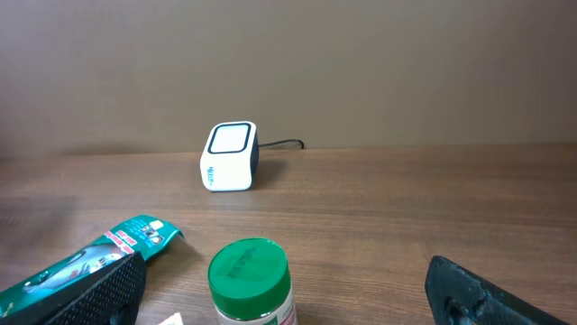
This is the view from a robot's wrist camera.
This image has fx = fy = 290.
Gripper yanks the teal packet at pixel 142,235 sideways, camera view: which way does it go, left or right?
right
Suppose the photo is turned upside down. Does the white barcode scanner at pixel 229,159 end up nearer the top than the teal packet at pixel 142,235?
no
With the camera turned upside down around its lens axis, which side of the green-lidded jar at pixel 249,274 would the teal packet at pixel 142,235 be on, left or right?
right
In a depth visualization where nearer surfaces are drawn brighter, which would appear darker, the green-lidded jar at pixel 249,274 or the white barcode scanner at pixel 229,159?
the white barcode scanner
If the green-lidded jar at pixel 249,274 were perfectly sharp in this shot, would any blur on the teal packet at pixel 142,235 come from it being in front of the focus or behind the focus?
behind the focus
